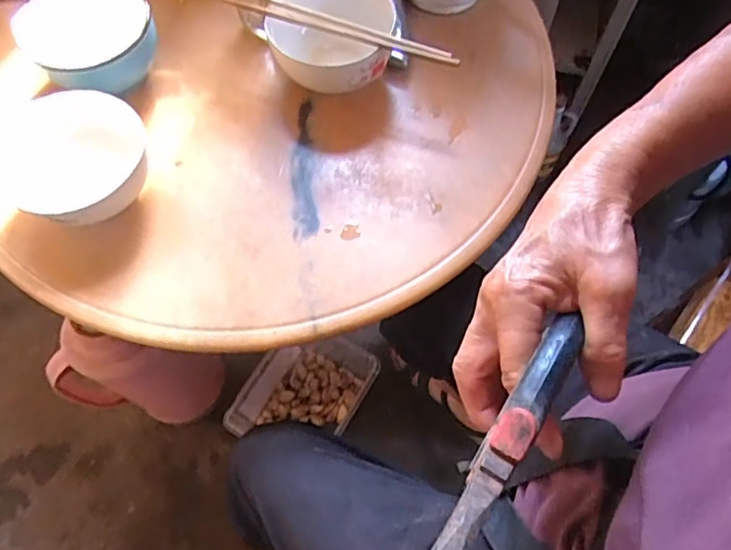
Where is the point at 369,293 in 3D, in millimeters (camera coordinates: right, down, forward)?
(5, 16, 526)

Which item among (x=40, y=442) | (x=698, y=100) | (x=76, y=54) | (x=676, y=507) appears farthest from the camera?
(x=40, y=442)

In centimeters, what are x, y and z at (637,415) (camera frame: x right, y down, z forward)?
(16.9, 8.7, 35.5)

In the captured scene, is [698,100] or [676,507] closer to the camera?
[676,507]

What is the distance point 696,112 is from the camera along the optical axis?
27.6 centimetres

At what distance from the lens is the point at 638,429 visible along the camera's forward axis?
1.112 ft

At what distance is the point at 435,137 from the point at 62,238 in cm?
35.2

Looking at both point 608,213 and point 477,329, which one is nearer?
point 608,213

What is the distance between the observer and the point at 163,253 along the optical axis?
54.5 centimetres

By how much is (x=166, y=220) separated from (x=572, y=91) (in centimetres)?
74.7

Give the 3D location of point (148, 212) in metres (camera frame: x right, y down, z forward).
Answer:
(-0.197, -0.058, 0.561)

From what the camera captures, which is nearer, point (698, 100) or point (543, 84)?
point (698, 100)

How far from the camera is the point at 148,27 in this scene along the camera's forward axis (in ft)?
1.92

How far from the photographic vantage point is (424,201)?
0.56 m

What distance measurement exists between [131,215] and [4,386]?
0.61 metres

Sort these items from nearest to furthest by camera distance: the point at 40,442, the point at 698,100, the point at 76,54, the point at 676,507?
the point at 676,507, the point at 698,100, the point at 76,54, the point at 40,442

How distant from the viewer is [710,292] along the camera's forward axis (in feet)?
1.89

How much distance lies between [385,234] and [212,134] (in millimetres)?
200

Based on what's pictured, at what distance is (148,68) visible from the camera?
0.61 metres

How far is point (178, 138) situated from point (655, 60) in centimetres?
90.8

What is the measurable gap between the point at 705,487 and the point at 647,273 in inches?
36.02

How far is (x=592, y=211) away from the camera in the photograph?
0.869 ft

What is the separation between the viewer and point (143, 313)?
1.721 ft
